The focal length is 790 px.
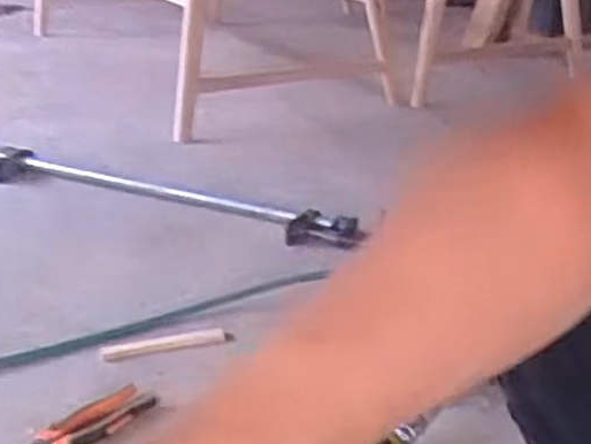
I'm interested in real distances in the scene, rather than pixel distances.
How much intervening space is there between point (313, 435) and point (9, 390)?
81.9cm

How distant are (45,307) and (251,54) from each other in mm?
1536

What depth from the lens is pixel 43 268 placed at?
1265 mm

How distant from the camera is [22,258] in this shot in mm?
1296

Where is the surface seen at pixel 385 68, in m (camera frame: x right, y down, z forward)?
(0.240, -0.406, 2.095)

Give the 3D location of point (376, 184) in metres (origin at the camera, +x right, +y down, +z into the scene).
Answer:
(0.178, -0.082, 1.734)

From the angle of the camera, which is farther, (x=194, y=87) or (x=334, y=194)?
(x=194, y=87)

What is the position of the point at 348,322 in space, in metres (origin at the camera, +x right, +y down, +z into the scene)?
(0.019, 0.036, 0.285)

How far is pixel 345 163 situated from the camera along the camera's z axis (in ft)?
5.603

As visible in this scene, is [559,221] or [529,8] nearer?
[559,221]

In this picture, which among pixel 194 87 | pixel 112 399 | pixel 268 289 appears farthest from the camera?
pixel 194 87

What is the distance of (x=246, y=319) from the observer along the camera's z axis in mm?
1150

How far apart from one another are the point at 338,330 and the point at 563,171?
0.367ft

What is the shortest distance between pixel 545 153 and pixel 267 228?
1.114 m

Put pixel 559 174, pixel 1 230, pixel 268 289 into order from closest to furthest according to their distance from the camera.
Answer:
pixel 559 174 < pixel 268 289 < pixel 1 230

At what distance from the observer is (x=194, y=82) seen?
1829 millimetres

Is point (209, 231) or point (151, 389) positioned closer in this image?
point (151, 389)

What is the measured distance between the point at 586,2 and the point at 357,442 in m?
2.256

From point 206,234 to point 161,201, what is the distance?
0.549 ft

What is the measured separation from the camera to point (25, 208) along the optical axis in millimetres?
1485

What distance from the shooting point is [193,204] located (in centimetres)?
150.7

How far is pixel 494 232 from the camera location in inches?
12.12

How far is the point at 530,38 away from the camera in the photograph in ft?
7.829
